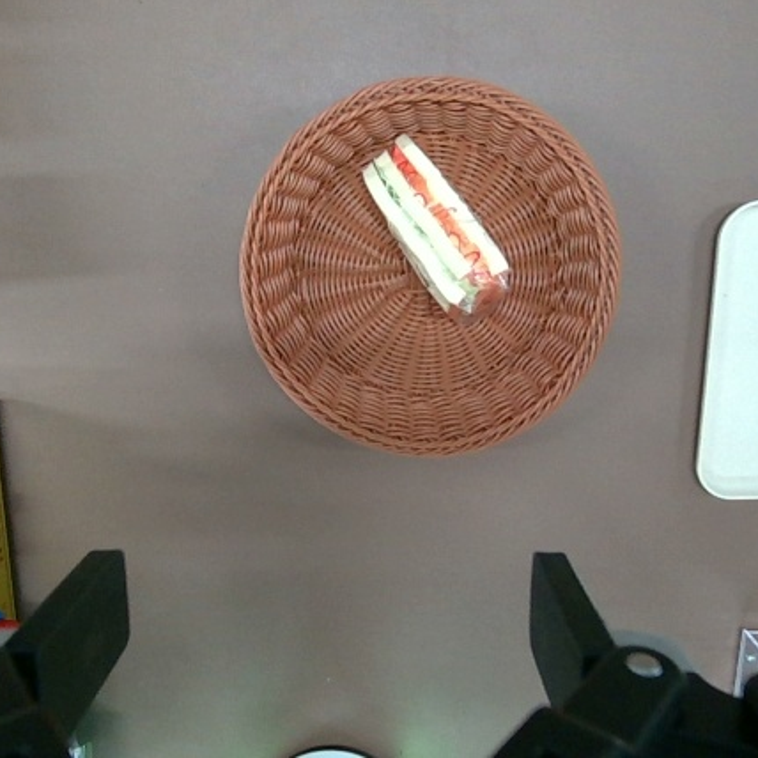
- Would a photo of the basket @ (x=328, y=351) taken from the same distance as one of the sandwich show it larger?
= yes
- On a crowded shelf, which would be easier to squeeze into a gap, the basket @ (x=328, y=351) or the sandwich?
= the sandwich
